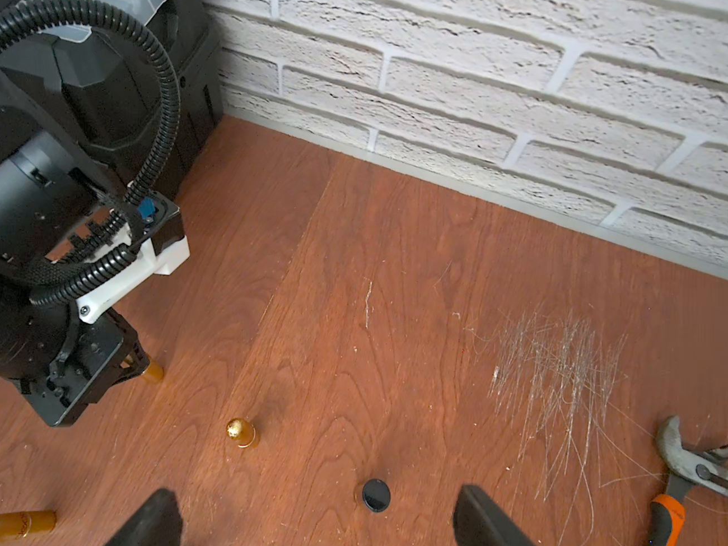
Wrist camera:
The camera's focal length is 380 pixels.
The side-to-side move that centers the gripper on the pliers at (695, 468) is 32.6 cm right.
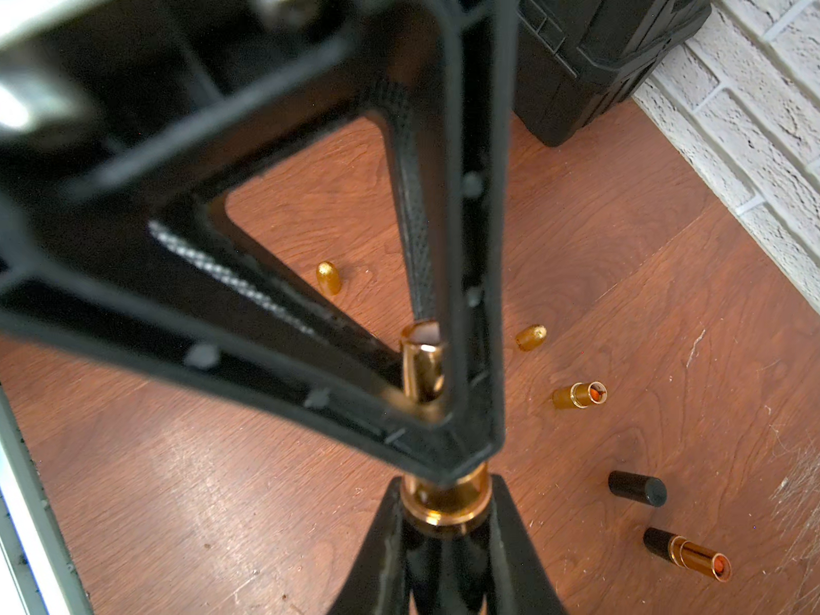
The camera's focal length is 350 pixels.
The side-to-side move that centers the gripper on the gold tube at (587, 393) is 10.6 cm right.
